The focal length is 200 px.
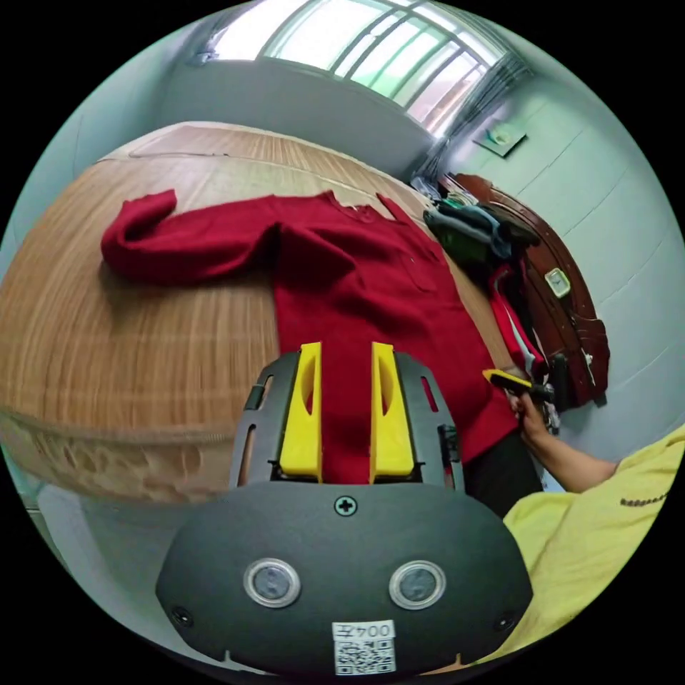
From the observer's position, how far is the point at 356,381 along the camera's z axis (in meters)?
0.238

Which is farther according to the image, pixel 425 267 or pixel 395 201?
pixel 395 201

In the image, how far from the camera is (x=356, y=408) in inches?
8.60

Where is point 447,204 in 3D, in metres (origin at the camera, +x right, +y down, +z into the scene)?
(0.690, -0.925, 1.048)

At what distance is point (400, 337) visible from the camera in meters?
0.325

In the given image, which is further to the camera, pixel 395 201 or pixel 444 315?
pixel 395 201

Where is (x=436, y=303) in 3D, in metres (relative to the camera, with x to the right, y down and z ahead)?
(0.220, -0.092, 0.440)

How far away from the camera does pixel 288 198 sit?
39.5 centimetres

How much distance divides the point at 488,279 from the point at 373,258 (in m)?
0.797

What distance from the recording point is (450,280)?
1.691 feet

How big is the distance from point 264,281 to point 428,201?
5.723ft

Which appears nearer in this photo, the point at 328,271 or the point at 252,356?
the point at 252,356

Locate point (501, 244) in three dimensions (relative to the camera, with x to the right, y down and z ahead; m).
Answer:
(0.740, -0.467, 0.697)

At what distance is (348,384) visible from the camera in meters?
0.232

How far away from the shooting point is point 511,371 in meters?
0.559

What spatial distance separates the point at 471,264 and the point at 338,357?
0.899 metres

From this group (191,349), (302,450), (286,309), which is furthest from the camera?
(286,309)

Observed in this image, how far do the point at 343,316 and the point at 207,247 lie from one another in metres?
0.210

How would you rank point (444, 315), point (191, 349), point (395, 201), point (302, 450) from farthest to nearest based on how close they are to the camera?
1. point (395, 201)
2. point (444, 315)
3. point (191, 349)
4. point (302, 450)

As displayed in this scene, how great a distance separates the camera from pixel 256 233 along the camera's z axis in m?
0.277

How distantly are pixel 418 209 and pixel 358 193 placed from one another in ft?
1.786

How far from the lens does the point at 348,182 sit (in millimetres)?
666

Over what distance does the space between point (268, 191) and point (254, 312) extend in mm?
364
